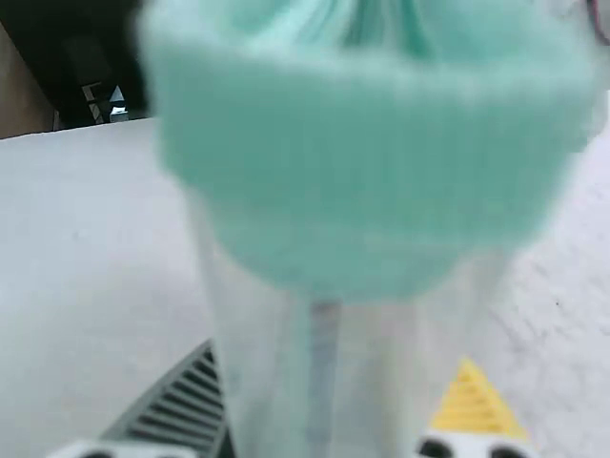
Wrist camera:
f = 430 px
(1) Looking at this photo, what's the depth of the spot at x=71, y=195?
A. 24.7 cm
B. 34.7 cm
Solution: B. 34.7 cm
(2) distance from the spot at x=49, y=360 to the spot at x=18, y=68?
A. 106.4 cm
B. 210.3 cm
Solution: A. 106.4 cm
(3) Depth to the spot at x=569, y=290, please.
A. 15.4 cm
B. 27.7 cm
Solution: B. 27.7 cm
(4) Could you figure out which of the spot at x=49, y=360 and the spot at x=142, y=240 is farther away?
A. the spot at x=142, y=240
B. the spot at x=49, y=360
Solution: A. the spot at x=142, y=240
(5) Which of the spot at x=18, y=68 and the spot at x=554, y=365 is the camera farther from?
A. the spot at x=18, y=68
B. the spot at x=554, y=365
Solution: A. the spot at x=18, y=68
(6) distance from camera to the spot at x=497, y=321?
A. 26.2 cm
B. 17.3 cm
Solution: A. 26.2 cm
